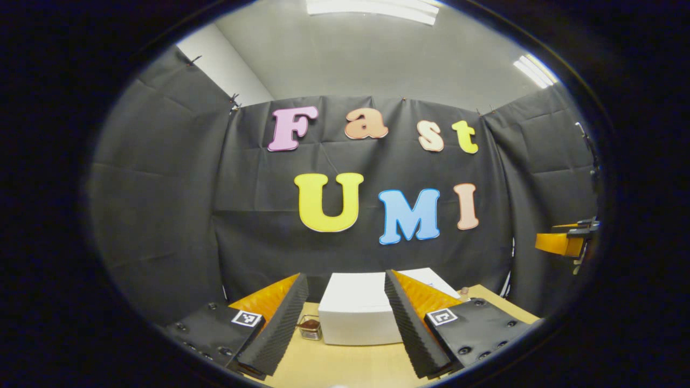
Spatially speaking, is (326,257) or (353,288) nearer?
(353,288)

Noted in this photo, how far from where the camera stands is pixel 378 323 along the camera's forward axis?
0.366m

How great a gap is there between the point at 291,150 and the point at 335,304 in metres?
0.879

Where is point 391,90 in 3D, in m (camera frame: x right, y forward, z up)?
(0.657, 1.909, 1.694)

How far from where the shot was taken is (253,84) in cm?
159.6

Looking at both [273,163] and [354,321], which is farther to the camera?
[273,163]

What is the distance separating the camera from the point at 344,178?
894 millimetres

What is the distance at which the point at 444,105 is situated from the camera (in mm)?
1056

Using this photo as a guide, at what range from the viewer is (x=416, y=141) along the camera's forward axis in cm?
96.2

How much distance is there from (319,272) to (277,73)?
2761mm

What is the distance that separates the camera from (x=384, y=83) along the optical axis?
1827mm

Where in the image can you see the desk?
[345,366]

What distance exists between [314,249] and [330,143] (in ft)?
2.202

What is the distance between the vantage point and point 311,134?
0.956 m

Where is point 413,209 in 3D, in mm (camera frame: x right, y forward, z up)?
(374, 876, -76)

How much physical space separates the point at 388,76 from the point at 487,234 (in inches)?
90.49

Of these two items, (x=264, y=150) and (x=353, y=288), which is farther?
(x=264, y=150)

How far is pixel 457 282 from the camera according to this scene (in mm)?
798
